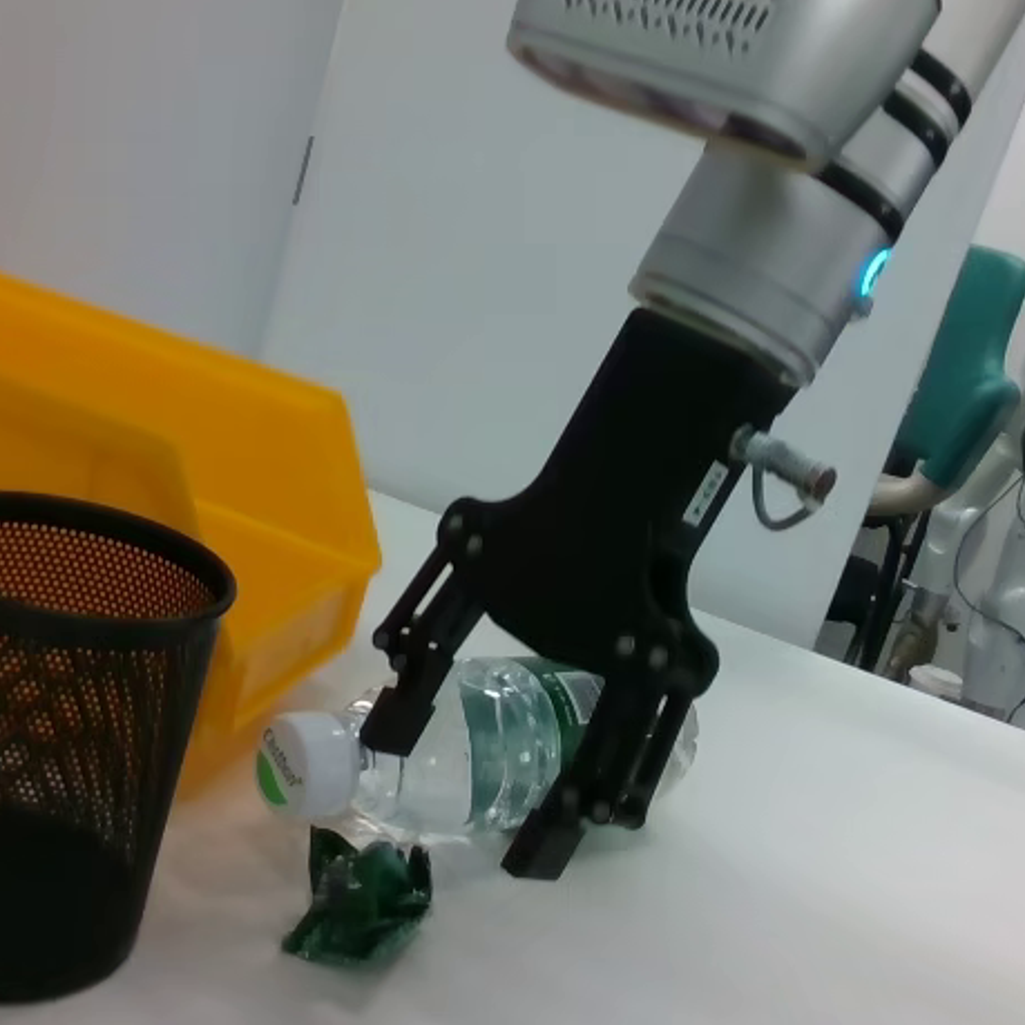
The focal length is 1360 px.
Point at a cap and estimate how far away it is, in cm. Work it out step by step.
Position in the image: (309, 760)
Endpoints: (309, 713), (309, 818)
Size in the image = 818 - 713 = 105 px
Physical size: about 3.2 cm
Depth = focal length * physical size / size in the image = 1360 * 3.2 / 105 = 41.4 cm
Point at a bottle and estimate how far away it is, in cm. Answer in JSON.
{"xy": [512, 715], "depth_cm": 46.1}
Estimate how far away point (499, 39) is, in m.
0.823
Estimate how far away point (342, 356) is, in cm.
88.9
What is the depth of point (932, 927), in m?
0.516
